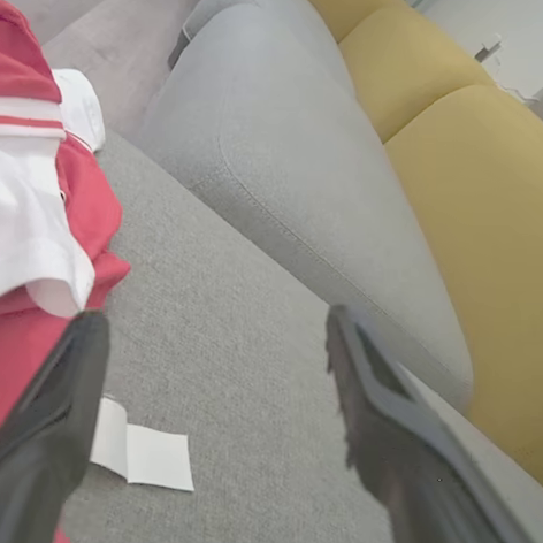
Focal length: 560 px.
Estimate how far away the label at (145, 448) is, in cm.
24.1
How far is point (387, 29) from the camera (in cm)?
230.0
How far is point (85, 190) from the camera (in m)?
0.291
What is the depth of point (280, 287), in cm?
44.8
